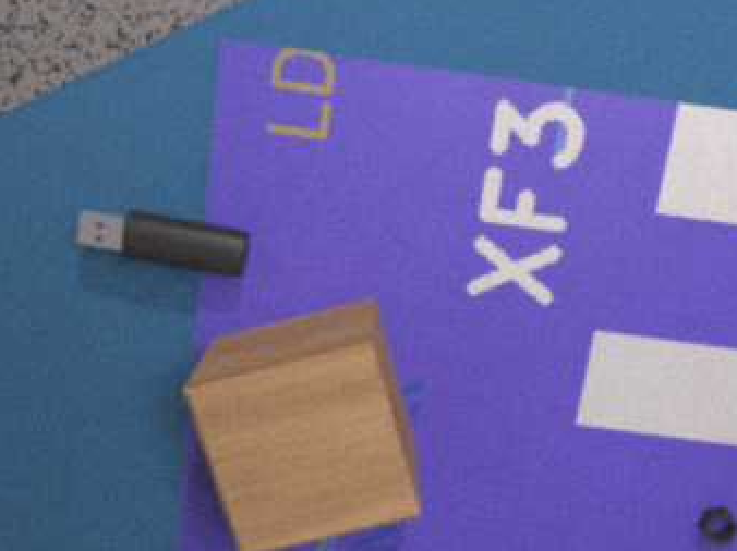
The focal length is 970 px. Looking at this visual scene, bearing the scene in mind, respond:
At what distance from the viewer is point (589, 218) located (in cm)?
26.0

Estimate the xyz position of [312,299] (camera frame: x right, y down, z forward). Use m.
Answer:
(-0.015, 0.007, 0.267)

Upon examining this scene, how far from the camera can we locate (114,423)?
0.279 m

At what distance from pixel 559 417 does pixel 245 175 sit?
0.111 meters

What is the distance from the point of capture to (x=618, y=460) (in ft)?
0.904

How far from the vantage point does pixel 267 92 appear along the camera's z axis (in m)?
0.255

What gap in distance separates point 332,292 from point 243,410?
0.053 m

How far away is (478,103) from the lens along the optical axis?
254 mm

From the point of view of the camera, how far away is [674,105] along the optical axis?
25.3 centimetres

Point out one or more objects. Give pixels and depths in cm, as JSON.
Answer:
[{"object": "nut", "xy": [720, 534], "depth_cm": 27.8}, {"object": "block", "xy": [306, 430], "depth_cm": 22.7}, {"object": "plug", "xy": [168, 240], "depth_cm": 25.3}]

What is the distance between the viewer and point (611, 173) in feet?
0.845

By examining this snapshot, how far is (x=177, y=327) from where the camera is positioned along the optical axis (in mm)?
272

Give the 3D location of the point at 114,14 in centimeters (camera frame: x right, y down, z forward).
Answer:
(-22.0, -22.6, 85.3)
